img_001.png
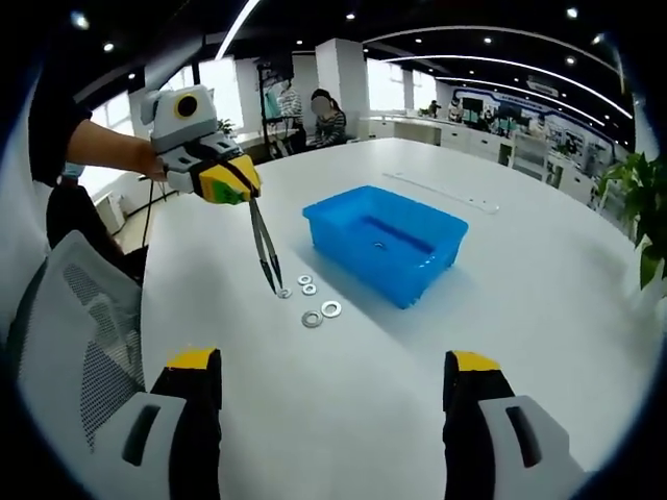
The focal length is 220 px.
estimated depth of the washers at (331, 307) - 21 centimeters
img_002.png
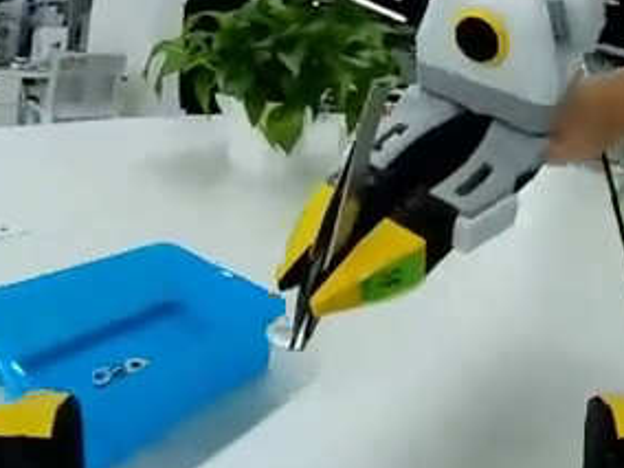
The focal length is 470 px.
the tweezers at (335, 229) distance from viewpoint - 18 centimeters
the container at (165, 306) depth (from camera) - 34 centimeters
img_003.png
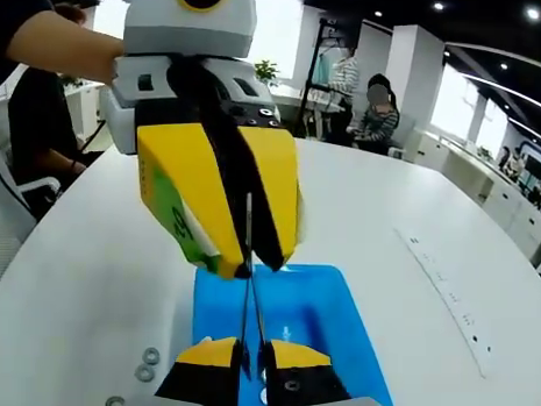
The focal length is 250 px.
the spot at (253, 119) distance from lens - 9 centimeters
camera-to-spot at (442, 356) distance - 18 centimeters
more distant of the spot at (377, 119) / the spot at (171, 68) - the spot at (377, 119)
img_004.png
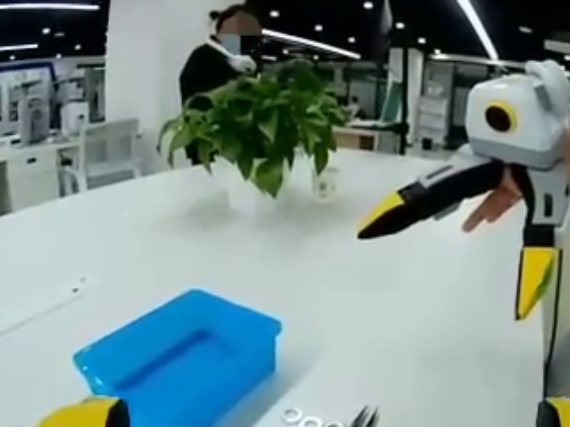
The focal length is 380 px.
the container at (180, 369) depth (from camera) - 34 centimeters
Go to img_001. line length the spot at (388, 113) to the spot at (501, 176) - 522 centimeters
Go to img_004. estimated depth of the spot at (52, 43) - 474 centimeters
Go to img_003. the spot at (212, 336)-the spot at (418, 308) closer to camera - the spot at (212, 336)
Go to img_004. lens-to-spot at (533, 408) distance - 26 centimeters
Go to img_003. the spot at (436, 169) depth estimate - 255 centimeters
